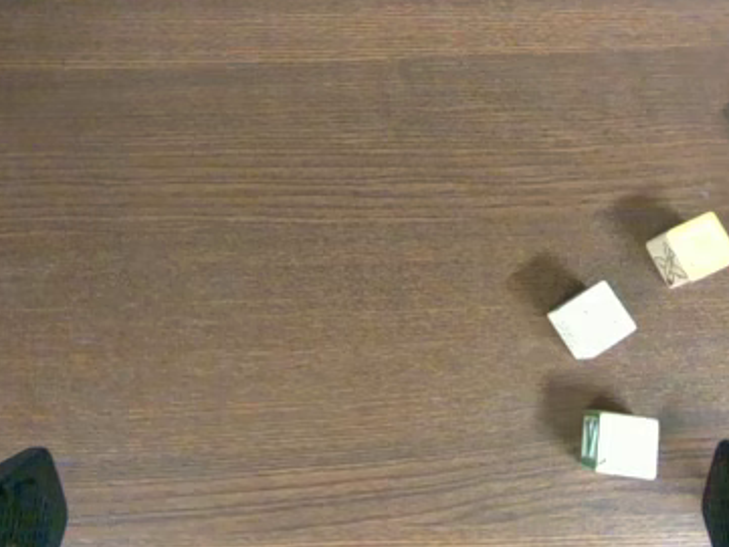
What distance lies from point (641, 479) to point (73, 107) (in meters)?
0.403

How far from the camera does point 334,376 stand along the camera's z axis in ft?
1.235

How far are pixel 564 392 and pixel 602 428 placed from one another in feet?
0.123

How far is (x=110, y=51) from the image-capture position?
418 mm

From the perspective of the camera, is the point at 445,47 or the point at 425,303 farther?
the point at 445,47

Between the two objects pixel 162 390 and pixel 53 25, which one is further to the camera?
pixel 53 25

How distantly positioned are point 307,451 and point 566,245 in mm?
191

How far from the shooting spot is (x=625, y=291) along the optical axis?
0.378 metres

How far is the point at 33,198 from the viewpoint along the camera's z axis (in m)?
0.403

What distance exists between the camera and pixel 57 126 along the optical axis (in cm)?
41.1

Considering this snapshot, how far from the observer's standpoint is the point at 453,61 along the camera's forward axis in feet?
1.339

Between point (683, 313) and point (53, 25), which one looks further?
point (53, 25)

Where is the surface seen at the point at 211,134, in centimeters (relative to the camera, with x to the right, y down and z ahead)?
(-9.4, -8.6, 40.6)

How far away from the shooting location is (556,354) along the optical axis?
0.373 metres

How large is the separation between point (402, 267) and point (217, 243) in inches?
4.38

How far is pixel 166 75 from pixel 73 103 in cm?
6.0

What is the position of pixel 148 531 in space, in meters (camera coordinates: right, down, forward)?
(-0.117, 0.141, 0.365)

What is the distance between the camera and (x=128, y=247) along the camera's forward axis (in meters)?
0.395

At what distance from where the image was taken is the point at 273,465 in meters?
0.369

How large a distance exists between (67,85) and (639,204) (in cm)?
36.2

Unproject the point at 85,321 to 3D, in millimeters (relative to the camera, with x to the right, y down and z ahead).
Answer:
(-162, 28, 388)
